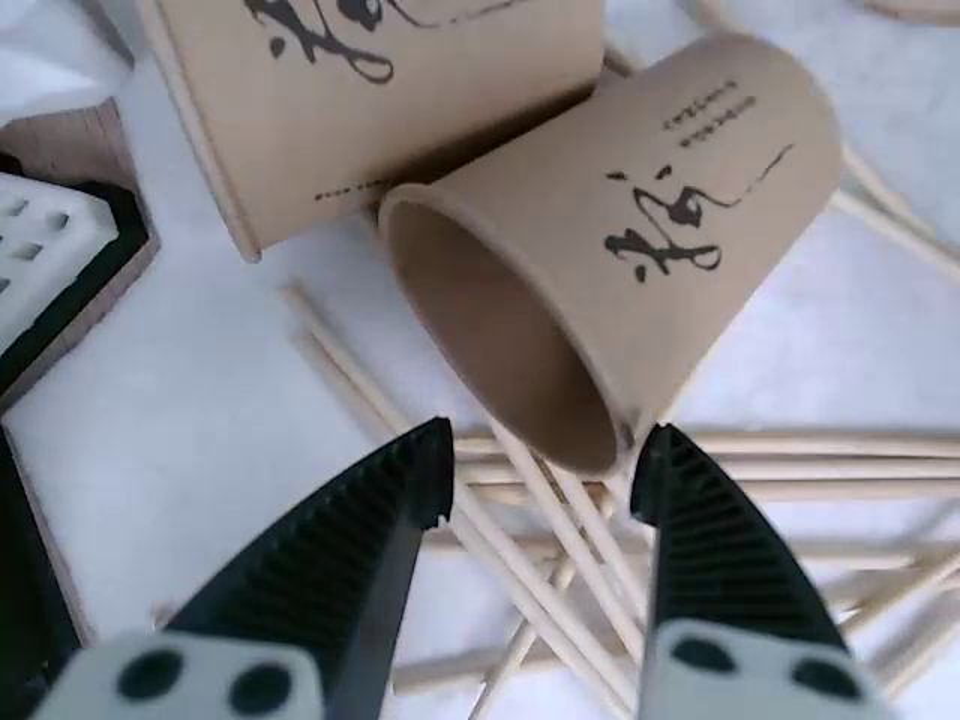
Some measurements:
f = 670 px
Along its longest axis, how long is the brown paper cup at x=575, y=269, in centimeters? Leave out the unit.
10.4

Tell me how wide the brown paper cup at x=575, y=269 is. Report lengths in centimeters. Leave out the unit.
5.9

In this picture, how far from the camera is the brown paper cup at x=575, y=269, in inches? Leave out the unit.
4.6

